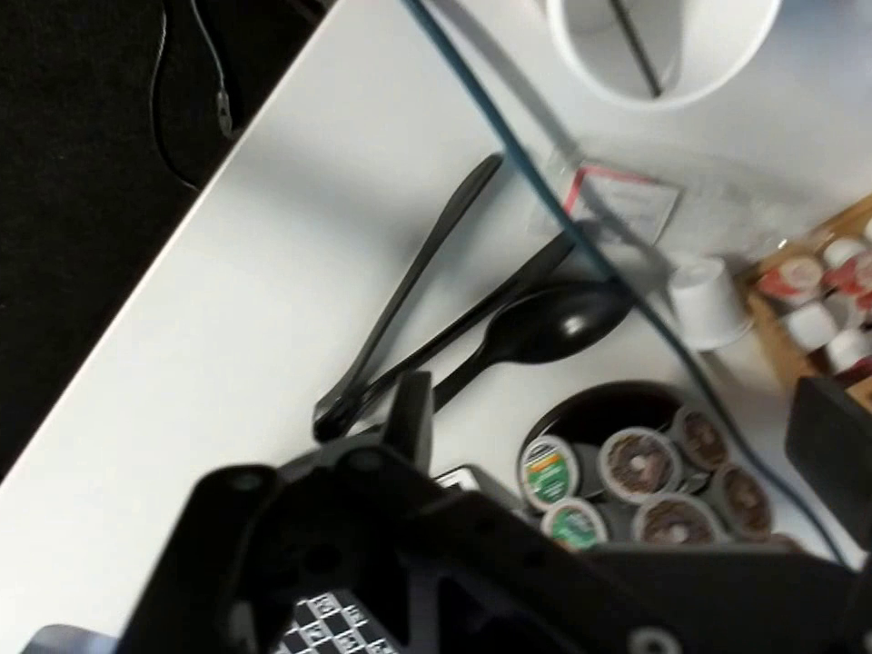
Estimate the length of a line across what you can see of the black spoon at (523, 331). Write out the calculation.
Actual span ≈ 4.4 cm
Edges: (512, 303), (536, 363)
Span in the image = √((536 - 512)² + (363 - 303)²) = 65 px
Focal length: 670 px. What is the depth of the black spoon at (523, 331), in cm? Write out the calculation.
Depth = focal length × actual span / span in the image = 670 × 4.4 / 65 = 45.4 cm
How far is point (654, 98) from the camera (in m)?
0.347
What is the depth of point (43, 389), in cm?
138.0
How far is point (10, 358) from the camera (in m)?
1.328
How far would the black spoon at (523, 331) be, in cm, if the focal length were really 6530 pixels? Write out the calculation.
Depth = focal length × actual span / span in the image = 6530 × 4.4 / 65 = 442.0 cm
